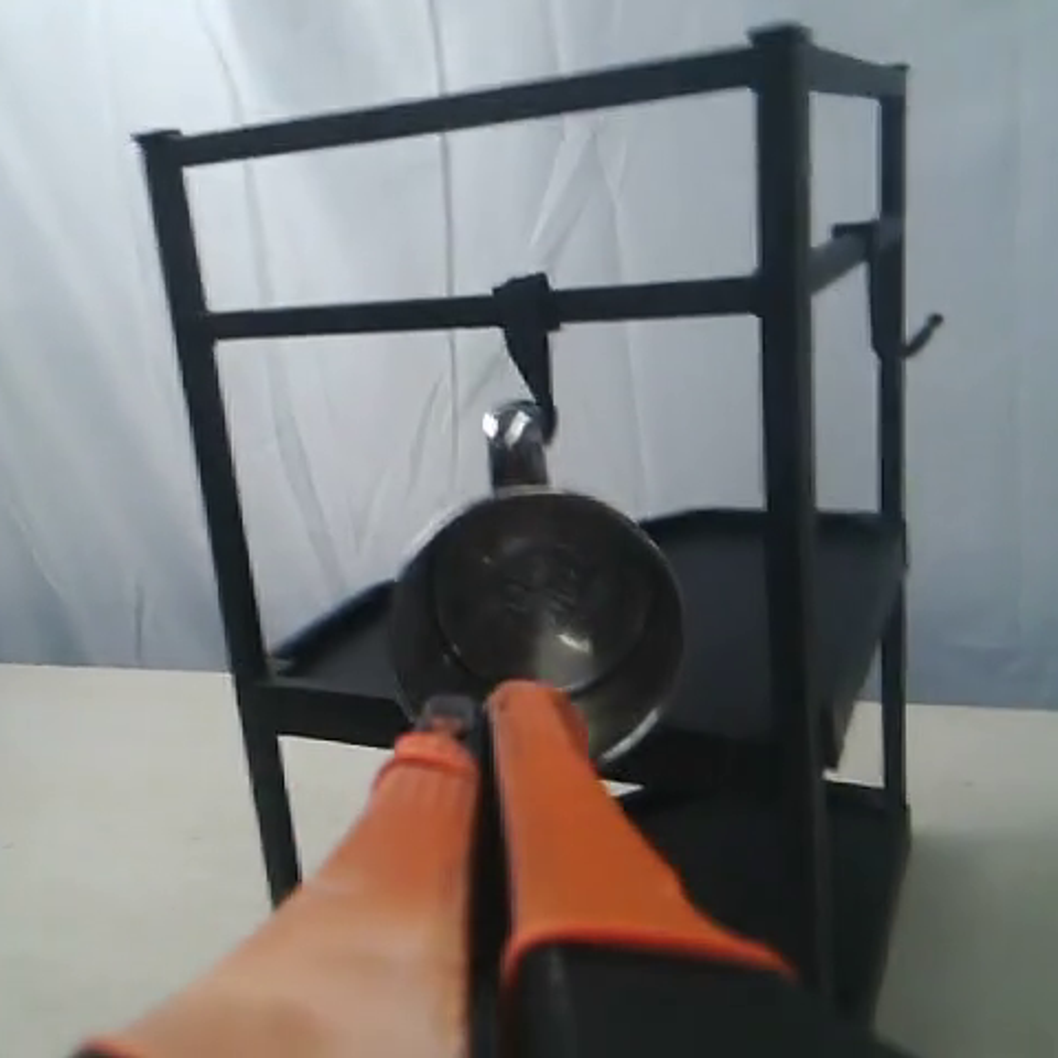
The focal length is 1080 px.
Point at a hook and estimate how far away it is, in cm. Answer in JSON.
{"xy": [523, 333], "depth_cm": 32.4}
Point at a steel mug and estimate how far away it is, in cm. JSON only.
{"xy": [543, 607], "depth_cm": 33.2}
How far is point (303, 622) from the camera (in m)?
0.96
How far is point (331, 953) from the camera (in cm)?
6.9
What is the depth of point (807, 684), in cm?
31.3
